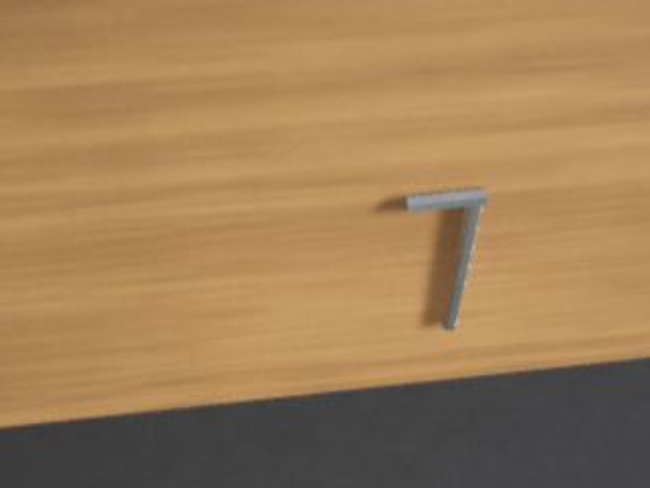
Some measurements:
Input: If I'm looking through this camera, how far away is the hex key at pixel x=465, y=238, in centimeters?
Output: around 18.7 cm
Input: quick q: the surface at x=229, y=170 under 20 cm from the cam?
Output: yes
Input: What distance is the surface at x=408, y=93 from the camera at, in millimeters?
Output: around 157 mm
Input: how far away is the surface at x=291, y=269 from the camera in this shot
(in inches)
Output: around 7.5 in
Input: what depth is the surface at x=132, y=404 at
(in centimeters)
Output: around 22.5 cm
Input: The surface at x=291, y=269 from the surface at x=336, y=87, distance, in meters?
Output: around 0.059 m
